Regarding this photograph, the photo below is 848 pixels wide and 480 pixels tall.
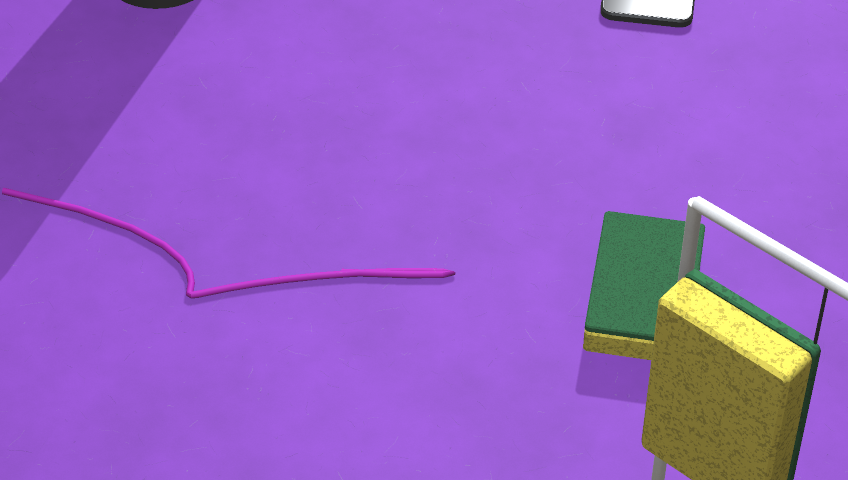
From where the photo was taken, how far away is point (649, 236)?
144.6 centimetres

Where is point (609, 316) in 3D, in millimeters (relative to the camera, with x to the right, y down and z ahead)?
(119, 49, 1398)

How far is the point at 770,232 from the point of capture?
58.44 inches

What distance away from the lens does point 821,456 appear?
53.38 inches

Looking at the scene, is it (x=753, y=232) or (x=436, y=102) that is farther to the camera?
(x=436, y=102)

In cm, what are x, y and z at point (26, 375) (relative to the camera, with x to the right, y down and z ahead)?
(-25.6, 8.7, 139.9)

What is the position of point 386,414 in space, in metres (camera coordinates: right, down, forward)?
(-0.024, 0.111, 1.378)

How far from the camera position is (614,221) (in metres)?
1.46

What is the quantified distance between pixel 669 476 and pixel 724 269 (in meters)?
0.18

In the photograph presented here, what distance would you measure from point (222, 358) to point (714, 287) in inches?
19.80

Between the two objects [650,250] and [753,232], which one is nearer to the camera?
[753,232]

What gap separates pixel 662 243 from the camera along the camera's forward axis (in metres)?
1.44

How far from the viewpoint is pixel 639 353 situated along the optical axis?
1.40 meters

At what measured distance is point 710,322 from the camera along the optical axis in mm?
969

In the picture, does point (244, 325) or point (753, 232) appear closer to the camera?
point (753, 232)

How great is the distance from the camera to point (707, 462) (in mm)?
1026

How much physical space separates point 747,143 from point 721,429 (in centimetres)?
56.9

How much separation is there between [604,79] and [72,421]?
1.555ft

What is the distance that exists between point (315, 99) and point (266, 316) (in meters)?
0.21

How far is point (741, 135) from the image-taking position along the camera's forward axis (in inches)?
60.94

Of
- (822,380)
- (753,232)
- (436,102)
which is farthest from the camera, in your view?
(436,102)

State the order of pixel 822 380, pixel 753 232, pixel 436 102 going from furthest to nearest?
pixel 436 102 → pixel 822 380 → pixel 753 232

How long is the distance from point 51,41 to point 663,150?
0.46 m
